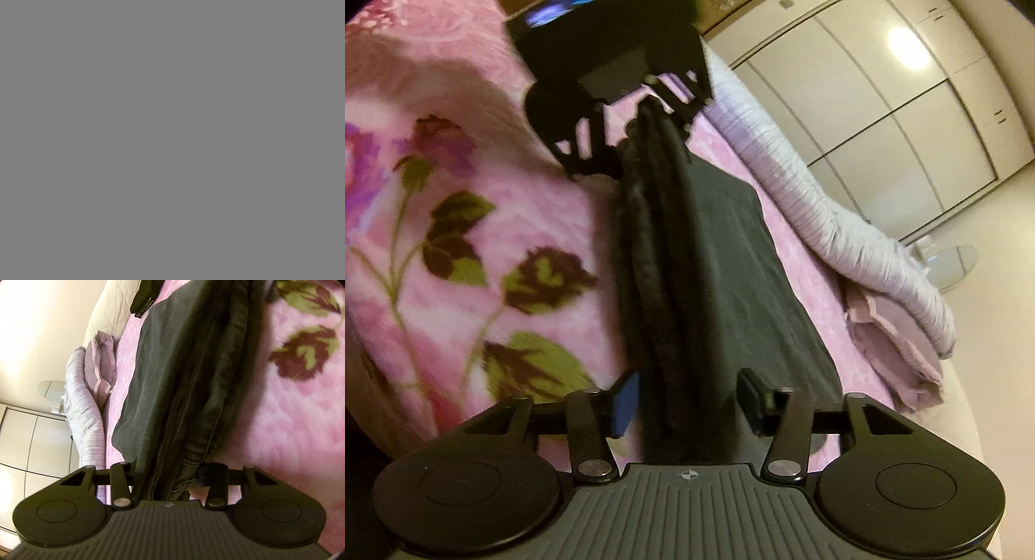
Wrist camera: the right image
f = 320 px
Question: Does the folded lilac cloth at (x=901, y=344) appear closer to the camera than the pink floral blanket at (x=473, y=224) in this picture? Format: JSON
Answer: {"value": false}

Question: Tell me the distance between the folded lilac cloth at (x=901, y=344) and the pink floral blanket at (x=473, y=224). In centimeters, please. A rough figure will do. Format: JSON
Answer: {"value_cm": 96}

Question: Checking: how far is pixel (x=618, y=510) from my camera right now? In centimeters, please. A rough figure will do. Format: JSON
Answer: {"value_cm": 4}

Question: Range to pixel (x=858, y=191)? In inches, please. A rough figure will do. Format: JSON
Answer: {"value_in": 72}

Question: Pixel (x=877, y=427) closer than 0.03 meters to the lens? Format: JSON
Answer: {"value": false}

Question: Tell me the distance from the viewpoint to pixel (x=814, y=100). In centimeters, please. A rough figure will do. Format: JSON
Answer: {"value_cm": 162}

